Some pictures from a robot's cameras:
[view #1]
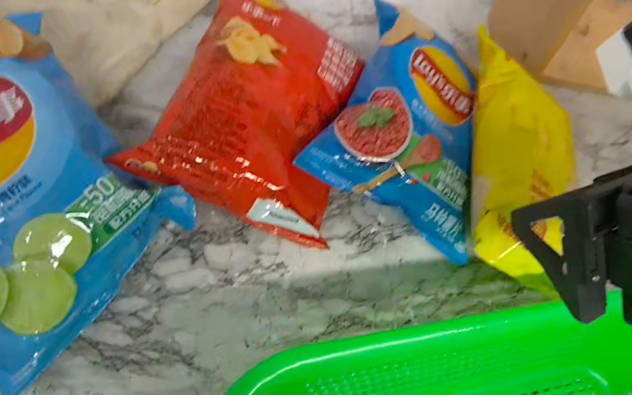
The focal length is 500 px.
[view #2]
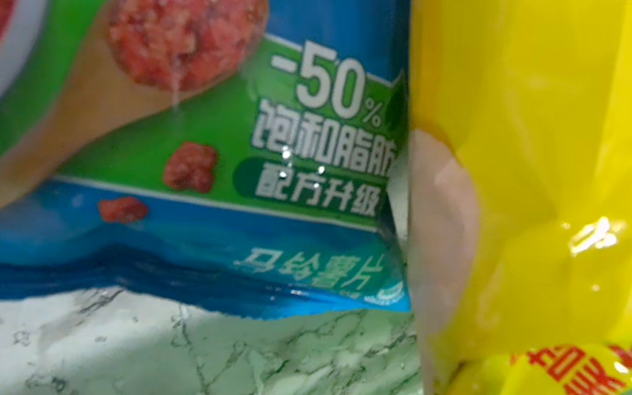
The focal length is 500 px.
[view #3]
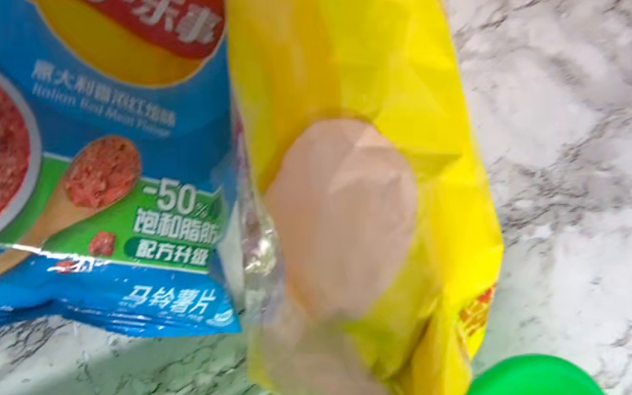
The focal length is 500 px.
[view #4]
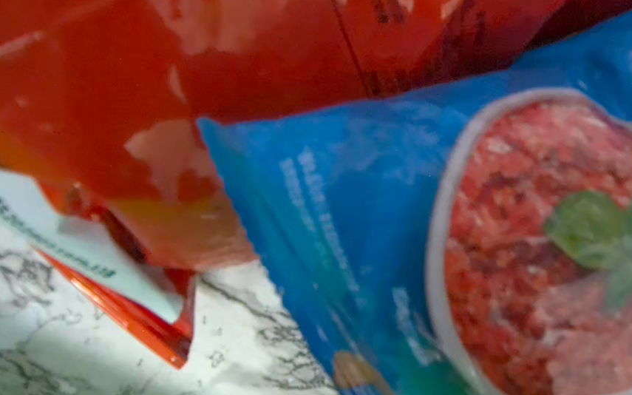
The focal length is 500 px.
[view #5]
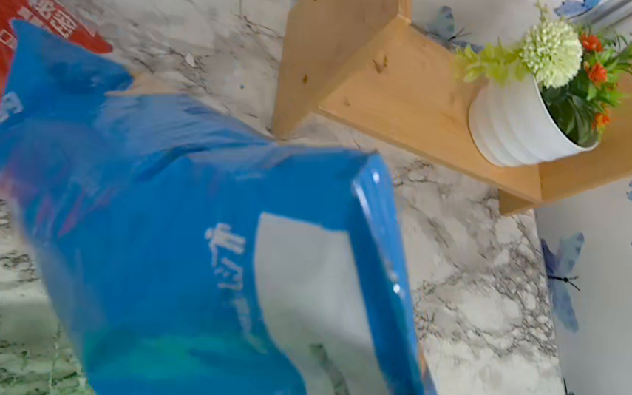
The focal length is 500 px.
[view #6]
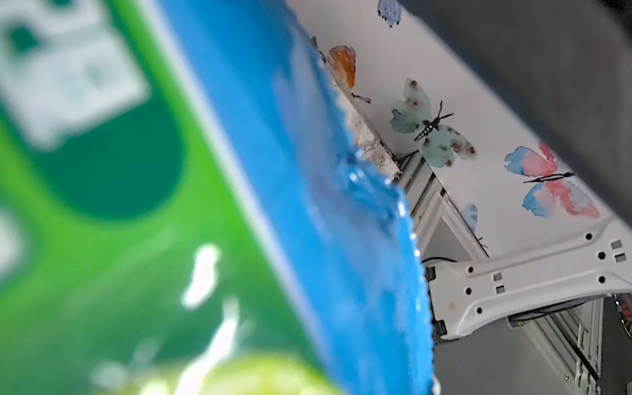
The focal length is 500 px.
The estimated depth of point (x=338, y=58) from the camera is 78.0 cm.
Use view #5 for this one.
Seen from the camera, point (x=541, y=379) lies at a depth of 64.3 cm.
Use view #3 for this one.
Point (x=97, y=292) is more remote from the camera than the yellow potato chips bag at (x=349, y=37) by 12.6 cm.
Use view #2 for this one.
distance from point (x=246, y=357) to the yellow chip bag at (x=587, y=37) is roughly 14.1 cm
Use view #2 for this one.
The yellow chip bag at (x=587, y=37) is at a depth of 6.8 cm.
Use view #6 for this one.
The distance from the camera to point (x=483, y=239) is 85.1 cm.
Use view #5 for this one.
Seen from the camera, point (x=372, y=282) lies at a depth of 8.0 cm.
